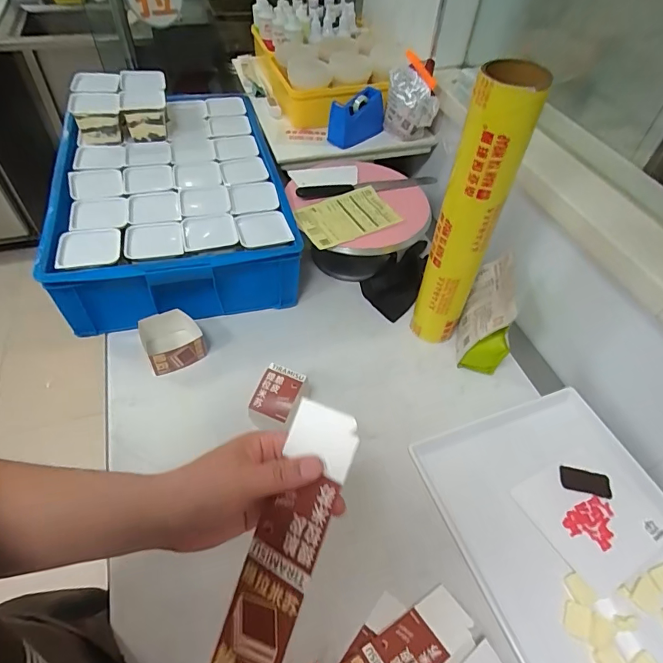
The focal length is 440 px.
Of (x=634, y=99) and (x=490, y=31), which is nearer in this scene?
(x=490, y=31)

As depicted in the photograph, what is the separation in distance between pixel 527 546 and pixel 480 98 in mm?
580

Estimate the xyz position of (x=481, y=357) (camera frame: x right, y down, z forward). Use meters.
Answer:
(0.262, 0.045, 0.764)

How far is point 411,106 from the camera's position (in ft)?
3.111

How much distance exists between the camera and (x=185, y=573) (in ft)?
1.808

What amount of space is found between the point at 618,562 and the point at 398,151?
0.874m

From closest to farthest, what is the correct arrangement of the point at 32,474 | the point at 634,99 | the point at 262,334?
the point at 32,474, the point at 262,334, the point at 634,99

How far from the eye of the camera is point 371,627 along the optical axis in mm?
535

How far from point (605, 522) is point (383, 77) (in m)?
1.020

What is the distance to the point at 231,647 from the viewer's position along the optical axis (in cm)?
32.4

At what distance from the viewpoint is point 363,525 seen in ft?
2.017

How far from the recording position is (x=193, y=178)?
2.892 feet

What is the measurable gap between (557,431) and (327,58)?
0.896 meters

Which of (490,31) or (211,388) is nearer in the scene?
(211,388)

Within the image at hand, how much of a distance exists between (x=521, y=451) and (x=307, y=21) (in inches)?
43.56

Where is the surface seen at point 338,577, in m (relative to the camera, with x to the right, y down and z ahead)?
(0.010, 0.326, 0.579)

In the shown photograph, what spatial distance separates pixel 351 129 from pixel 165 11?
2.357ft

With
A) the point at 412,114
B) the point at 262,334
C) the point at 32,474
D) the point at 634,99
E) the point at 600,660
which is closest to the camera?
the point at 32,474

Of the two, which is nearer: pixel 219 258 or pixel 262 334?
pixel 219 258

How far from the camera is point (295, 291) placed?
84.2 centimetres

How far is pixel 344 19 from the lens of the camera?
114.6 centimetres

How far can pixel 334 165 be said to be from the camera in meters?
0.938

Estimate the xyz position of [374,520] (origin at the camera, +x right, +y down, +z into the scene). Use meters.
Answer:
(0.062, 0.267, 0.618)
